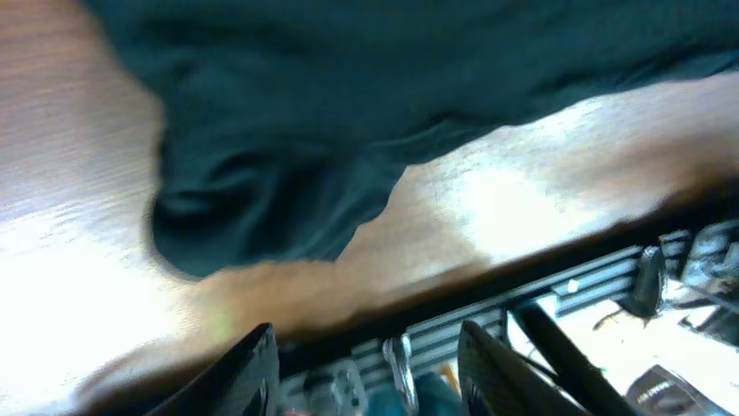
- camera to point (156, 329) distance pls
- Approximately 243 millimeters
- Depth to point (27, 90), please.
- Approximately 162 millimeters
- Work out whether point (431, 29) or point (228, 325) is the more distant one.
- Point (228, 325)
- Now determine: point (125, 111) or point (426, 272), which is farther from the camera?
- Point (426, 272)
- Depth estimate for point (696, 28), please.
- Approximately 238 millimeters
